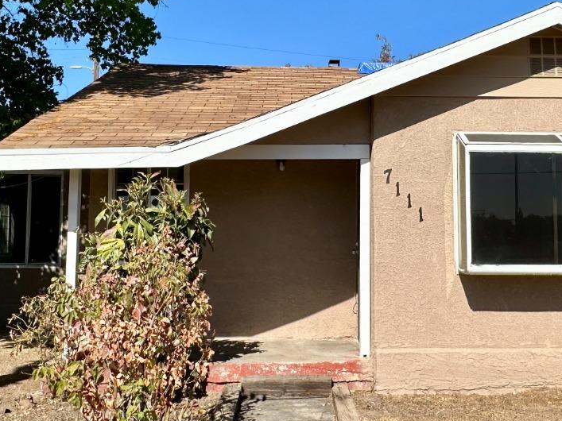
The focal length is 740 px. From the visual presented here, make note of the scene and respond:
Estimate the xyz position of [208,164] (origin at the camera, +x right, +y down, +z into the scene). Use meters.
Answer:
(-0.91, -0.60, 9.48)

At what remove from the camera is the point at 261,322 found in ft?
30.7

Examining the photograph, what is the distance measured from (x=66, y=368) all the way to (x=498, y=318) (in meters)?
4.72

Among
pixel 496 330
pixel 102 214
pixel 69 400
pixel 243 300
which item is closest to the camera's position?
pixel 69 400

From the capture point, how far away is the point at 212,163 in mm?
9475

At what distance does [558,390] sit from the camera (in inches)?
304

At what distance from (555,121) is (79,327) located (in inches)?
218

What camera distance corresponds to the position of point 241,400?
7.45 m

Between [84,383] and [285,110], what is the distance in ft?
12.7

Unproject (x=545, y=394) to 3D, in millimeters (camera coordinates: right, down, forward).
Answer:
(2755, 1906, 7662)

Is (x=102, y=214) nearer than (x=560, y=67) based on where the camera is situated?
Yes

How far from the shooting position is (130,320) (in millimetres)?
4769

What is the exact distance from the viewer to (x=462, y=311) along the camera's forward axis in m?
7.68

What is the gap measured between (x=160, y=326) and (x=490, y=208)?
388 centimetres

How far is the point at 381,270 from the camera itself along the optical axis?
771 centimetres

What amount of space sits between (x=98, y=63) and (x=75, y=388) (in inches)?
378

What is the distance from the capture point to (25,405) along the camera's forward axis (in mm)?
7669

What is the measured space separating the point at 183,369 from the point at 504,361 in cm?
391

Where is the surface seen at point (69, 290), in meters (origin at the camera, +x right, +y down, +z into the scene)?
(-1.72, 0.64, 6.26)

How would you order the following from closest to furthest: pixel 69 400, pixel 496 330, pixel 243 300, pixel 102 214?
pixel 69 400 → pixel 102 214 → pixel 496 330 → pixel 243 300

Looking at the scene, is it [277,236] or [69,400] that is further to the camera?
[277,236]

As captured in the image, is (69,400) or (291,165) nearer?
(69,400)

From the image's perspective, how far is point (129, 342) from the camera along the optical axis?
454 centimetres
